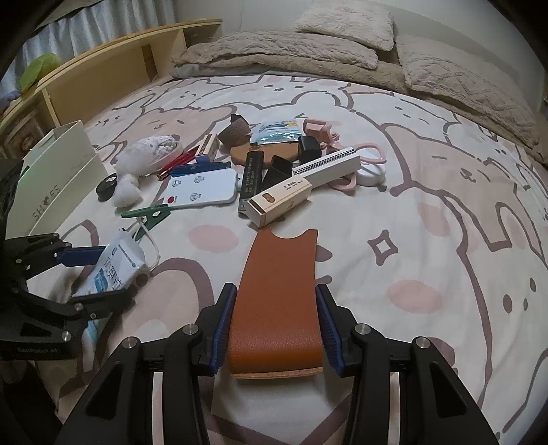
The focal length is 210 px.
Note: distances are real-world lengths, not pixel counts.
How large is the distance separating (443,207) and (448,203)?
0.054ft

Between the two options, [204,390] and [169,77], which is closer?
[204,390]

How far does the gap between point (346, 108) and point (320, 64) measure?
0.359 meters

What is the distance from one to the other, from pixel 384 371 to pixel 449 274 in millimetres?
141

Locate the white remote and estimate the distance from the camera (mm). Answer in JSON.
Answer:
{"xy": [202, 192], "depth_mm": 203}

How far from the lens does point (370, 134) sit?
27.9 centimetres

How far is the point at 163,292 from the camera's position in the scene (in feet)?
0.472

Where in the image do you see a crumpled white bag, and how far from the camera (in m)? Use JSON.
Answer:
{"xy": [147, 154], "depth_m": 0.230}

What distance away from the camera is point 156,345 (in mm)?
69

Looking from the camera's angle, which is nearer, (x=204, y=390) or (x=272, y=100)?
(x=204, y=390)

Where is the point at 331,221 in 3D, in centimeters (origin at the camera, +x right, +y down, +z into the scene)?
(4.8, -1.2, 17.7)

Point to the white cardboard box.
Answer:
(58,178)

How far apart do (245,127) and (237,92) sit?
1.055 feet

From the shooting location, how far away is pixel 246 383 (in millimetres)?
103

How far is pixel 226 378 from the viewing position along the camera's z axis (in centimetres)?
10.5

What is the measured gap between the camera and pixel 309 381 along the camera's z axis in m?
0.102

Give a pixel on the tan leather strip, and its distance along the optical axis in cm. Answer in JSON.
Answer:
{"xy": [279, 291], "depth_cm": 10.9}

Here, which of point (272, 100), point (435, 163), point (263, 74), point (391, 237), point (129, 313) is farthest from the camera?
point (263, 74)

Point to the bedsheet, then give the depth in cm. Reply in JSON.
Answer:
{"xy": [428, 171], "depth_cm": 22.2}

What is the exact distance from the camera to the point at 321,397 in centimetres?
9.5

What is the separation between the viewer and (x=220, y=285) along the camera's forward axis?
0.478 feet

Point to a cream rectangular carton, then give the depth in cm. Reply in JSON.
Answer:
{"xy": [281, 202], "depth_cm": 16.5}

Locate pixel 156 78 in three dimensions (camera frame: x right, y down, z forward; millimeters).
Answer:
(-670, -879, 793)
